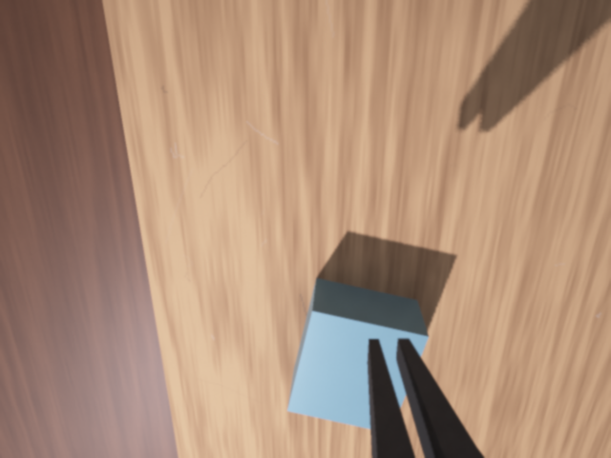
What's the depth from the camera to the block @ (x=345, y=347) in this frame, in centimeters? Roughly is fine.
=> That's 17 cm.
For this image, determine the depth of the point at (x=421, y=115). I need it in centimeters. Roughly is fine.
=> I'd estimate 16 cm.
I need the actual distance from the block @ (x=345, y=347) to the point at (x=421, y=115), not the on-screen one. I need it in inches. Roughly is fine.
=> Around 4 in, point to point.
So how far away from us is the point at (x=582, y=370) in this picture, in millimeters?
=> Roughly 196 mm.
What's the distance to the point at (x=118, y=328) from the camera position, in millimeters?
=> That's 210 mm.
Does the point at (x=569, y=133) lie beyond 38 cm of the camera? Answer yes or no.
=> No
